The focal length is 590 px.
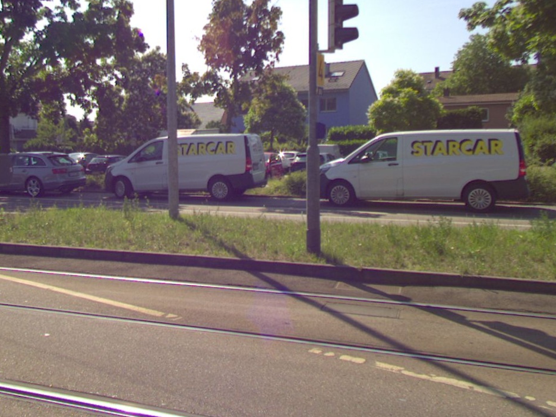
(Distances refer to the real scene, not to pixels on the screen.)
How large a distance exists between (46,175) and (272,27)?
879 cm

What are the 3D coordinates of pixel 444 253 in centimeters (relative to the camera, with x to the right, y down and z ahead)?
(190, 50, 755)

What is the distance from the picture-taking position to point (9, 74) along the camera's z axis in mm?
26292

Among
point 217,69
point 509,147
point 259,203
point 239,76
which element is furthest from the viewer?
point 239,76

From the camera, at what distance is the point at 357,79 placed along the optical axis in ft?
194

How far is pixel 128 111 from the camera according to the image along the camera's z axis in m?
44.6

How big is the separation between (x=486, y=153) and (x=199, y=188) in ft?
24.5

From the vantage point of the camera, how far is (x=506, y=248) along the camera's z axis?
7.65 meters

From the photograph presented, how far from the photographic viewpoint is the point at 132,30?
21996 millimetres

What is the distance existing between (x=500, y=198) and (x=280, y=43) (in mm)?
8031

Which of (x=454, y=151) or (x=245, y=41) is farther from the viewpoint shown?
(x=245, y=41)

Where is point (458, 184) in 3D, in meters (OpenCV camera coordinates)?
(4.13, -0.59, 14.93)

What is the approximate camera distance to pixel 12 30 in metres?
22.3

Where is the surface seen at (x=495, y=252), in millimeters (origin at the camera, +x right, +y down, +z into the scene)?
(2412, 463, 7394)

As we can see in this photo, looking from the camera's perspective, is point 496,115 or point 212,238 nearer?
point 212,238

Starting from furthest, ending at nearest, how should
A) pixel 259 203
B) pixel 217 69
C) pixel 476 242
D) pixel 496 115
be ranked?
pixel 496 115
pixel 217 69
pixel 259 203
pixel 476 242

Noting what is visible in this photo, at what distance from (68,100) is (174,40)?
50.3ft

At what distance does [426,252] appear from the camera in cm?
758

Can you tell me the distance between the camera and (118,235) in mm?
8370

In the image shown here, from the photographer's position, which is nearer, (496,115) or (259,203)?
(259,203)

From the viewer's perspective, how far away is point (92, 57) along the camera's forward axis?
73.7 feet

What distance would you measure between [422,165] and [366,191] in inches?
58.5

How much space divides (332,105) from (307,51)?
61.7 m
